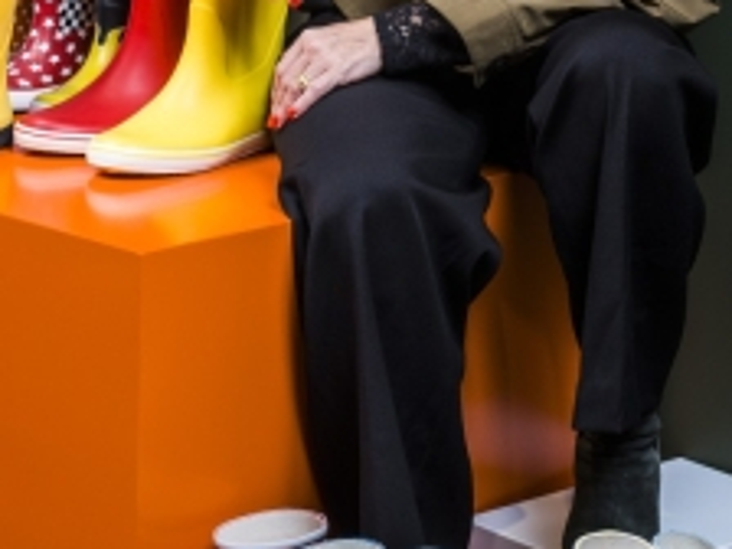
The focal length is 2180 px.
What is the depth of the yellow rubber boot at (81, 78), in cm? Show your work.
Endpoints: (37, 112), (121, 29)
True span ~ 13.9 cm
Span in the image = sqrt((121 - 37)**2 + (112 - 29)**2) = 118 px
Depth = focal length * true span / span in the image = 2180 * 13.9 / 118 = 256.8 cm
